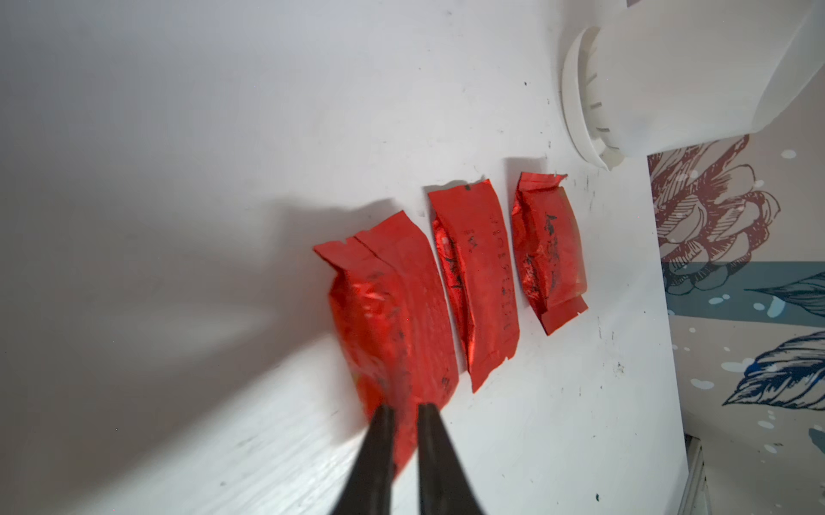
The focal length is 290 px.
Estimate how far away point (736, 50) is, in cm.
16.7
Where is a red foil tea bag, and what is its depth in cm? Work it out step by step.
Pixel: (468, 224)
Endpoints: (459, 185), (499, 365)
Size in the image = sqrt((499 - 459)**2 + (365 - 185)**2) = 184 px
True size ~ 10.4 cm
Distance from the camera = focal length * true size / size in the image = 290 * 10.4 / 184 = 16.4 cm
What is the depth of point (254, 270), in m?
0.107
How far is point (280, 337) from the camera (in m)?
0.112
